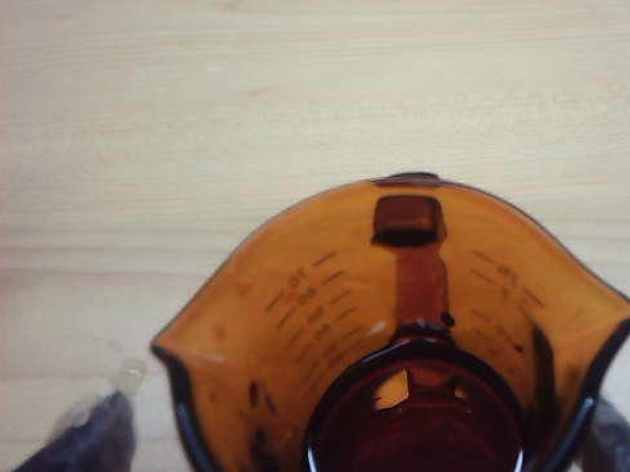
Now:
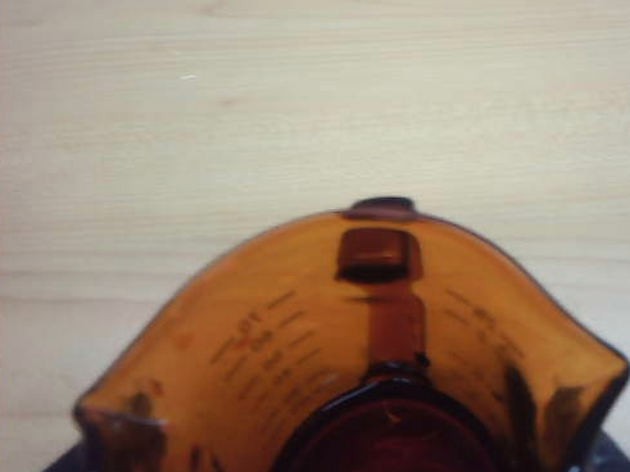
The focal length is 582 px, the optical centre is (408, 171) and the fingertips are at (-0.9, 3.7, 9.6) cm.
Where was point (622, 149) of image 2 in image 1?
out of view
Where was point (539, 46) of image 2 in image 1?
[549, 41]
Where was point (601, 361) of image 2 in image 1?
[613, 306]
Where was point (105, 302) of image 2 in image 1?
[145, 274]
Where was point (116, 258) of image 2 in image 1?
[154, 235]
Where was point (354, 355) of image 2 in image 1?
[385, 315]
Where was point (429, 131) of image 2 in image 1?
[445, 120]
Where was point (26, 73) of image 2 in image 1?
[57, 65]
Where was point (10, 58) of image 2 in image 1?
[42, 50]
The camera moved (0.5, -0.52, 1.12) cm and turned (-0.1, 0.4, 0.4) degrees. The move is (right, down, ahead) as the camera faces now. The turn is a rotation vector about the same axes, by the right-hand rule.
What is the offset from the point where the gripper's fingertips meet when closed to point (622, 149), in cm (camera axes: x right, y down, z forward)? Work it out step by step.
Same point in image 1: out of view, so can't triangulate
Estimated depth ≈ 18.9 cm
Right of the camera = (x - centre x) × depth / focal length = (622 - 408) × 18.9 / 582 = 6.9 cm
Down from the camera = (y - centre y) × depth / focal length = (149 - 171) × 18.9 / 582 = -0.7 cm
From the fingertips = (right, down, depth) - fingertips = (6.9, -0.7, 18.9) - (-0.9, 3.7, 9.6) = (7.8, -4.4, 9.3) cm
Between the fingers? no
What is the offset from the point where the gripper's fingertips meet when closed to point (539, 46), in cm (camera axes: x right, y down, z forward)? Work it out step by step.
Same point in image 1: (549, 41)
Lens distortion: small
Corrected for the turn = (549, 41) rotated by (0.1, -0.4, -0.4) degrees = (544, 39)
Parallax in y = 39 - 46 = -7 px, too small to triangulate
Estimated depth ≈ 23.6 cm
Right of the camera = (x - centre x) × depth / focal length = (539 - 408) × 23.6 / 582 = 5.3 cm
Down from the camera = (y - centre y) × depth / focal length = (46 - 171) × 23.6 / 582 = -5.1 cm
From the fingertips = (right, down, depth) - fingertips = (5.3, -5.1, 23.6) - (-0.9, 3.7, 9.6) = (6.2, -8.8, 14.0) cm
Between the fingers? no
